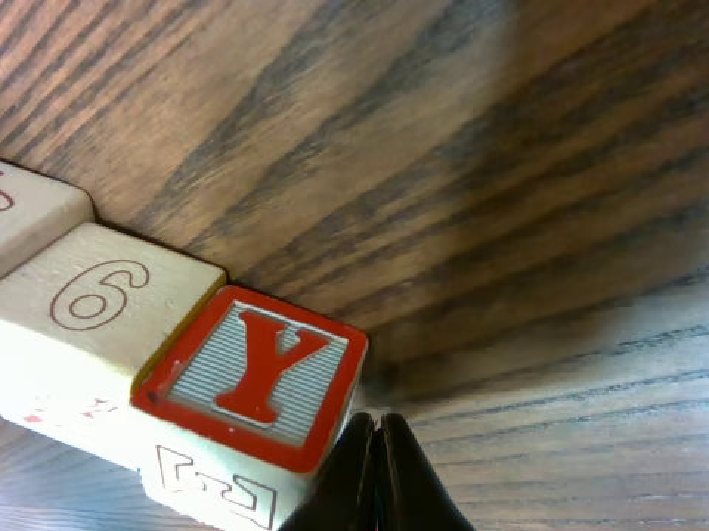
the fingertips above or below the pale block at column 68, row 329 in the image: below
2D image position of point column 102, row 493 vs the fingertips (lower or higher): lower
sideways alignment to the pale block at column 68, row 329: 0.048 m left
